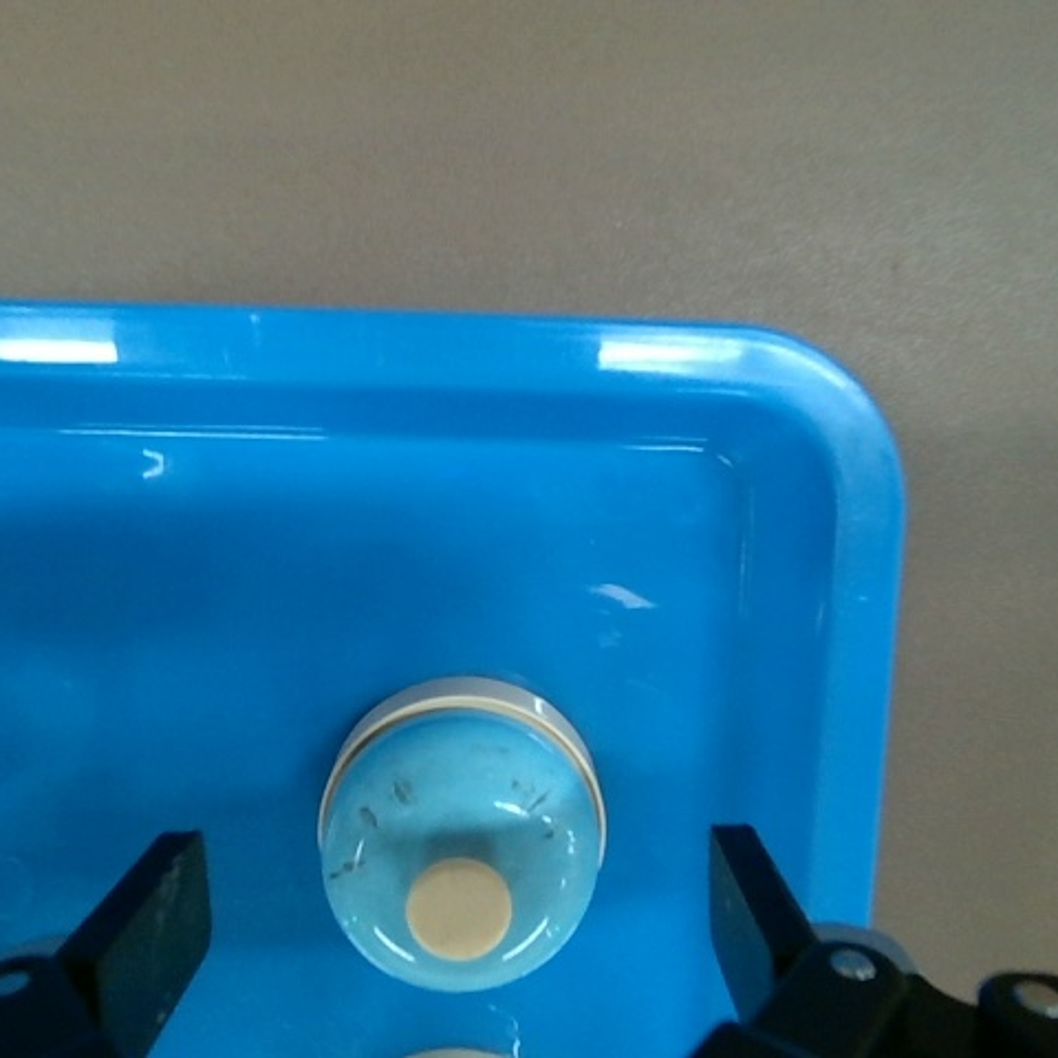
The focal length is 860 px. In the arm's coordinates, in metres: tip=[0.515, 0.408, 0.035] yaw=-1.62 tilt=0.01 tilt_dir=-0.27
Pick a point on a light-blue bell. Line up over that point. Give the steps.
Light-blue bell: pixel (461, 832)
Where the gripper would land: (458, 840)
Error right in the picture ≈ 0.001 m
Error up in the picture ≈ 0.001 m
Picture right, in the arm's axes = (cos(yaw), sin(yaw)) = (cos(-1.62), sin(-1.62)) = (-0.049, -0.999)
Picture up, in the arm's axes = (-sin(yaw), cos(yaw)) = (0.999, -0.049)
Move = error right · picture right + error up · picture up = 0.001 · (-0.049, -0.999) + 0.001 · (0.999, -0.049) = (0.001, -0.001) m
Target = tip + move = (0.515, 0.408) + (0.001, -0.001) = (0.516, 0.407) m
Distance to move = √(0.001² + (-0.001)²) = 0.001 m
Already lined up (within 0.02 m)? 0.001 < 0.02, so yes
